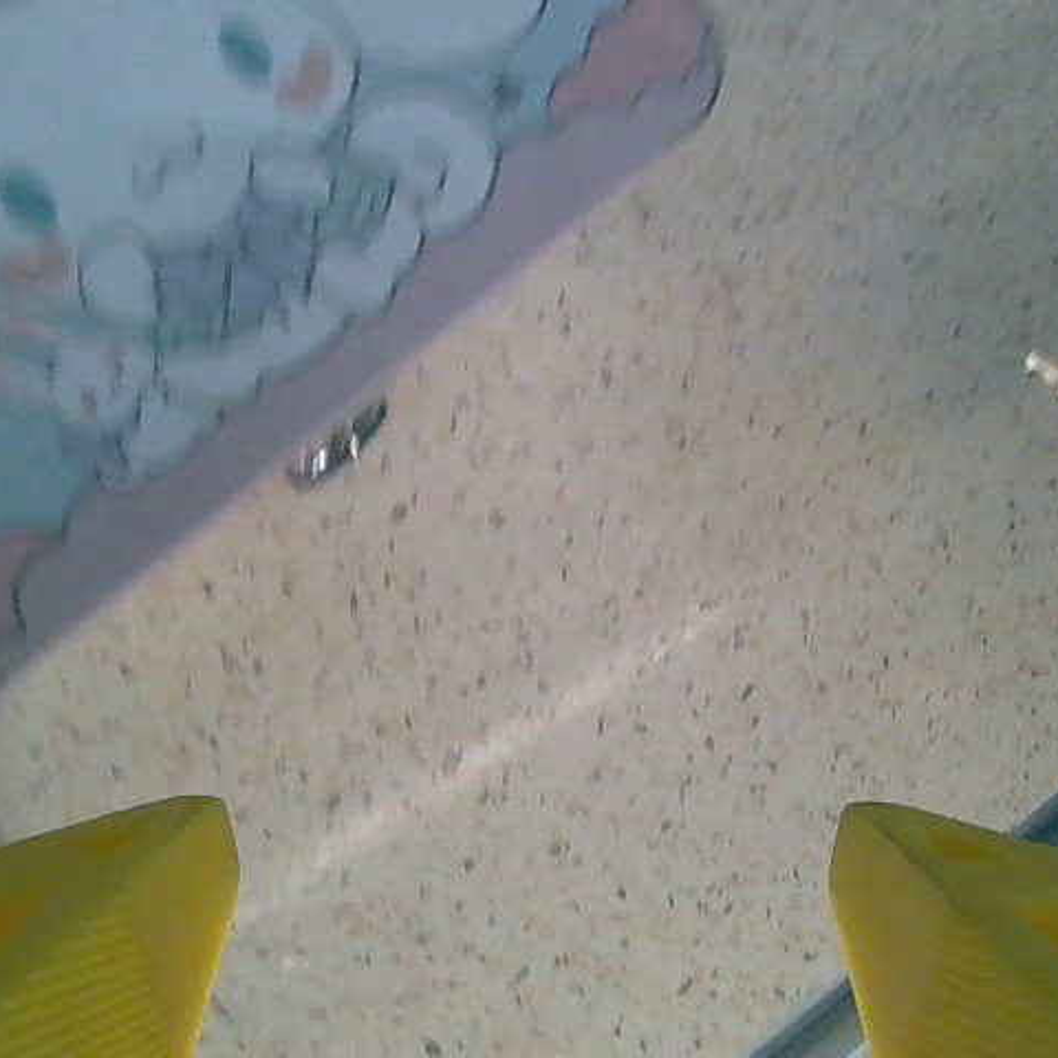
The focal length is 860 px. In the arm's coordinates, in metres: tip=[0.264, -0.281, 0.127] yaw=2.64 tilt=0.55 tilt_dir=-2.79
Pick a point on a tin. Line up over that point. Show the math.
Tin: at (78, 265)
Where the gripper would land: (351, 640)
Gap right in the image ≈ -0.048 m
Gap up in the image ≈ 0.066 m
Image right, in the arm's axes = (cos(yaw), sin(yaw)) = (cos(2.64), sin(2.64)) = (-0.877, 0.481)
Image up, in the arm's axes = (-sin(yaw), cos(yaw)) = (-0.481, -0.877)
Move = gap right · image right + gap up · image up = -0.048 · (-0.877, 0.481) + 0.066 · (-0.481, -0.877) = (0.010, -0.081) m
Target = tip + move = (0.264, -0.281) + (0.010, -0.081) = (0.274, -0.362) m
Length of the move = √(0.010² + (-0.081)²) = 0.082 m
Lined up before moving (within 0.02 m)? 0.082 ≥ 0.02, so no
